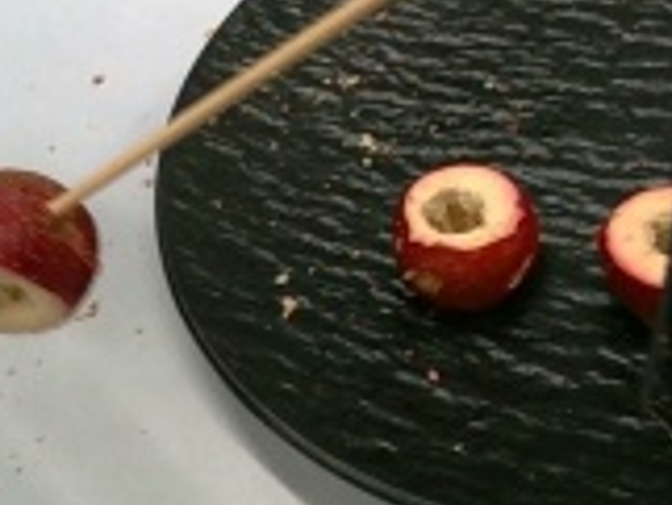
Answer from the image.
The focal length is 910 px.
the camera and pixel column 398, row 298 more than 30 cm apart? Nope
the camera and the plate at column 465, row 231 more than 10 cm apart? Yep
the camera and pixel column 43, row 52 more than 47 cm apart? Nope
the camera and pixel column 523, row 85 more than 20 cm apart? Yep
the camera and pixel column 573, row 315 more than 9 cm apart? Yep
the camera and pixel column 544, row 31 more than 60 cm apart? Nope
